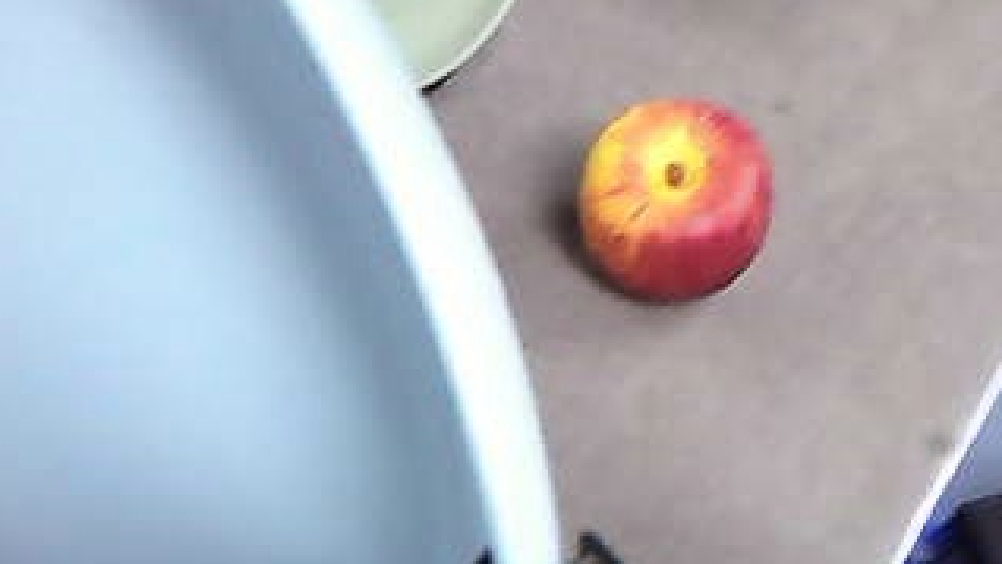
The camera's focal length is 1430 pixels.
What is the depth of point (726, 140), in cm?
51.1
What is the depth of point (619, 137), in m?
0.513
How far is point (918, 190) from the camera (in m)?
0.586
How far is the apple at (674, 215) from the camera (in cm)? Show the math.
True size ≈ 7.3 cm
Edges: (674, 99), (674, 300)
Size in the image = 300 - 99 = 201 px
Depth = focal length · true size / size in the image = 1430 · 7.3 / 201 = 51.9 cm
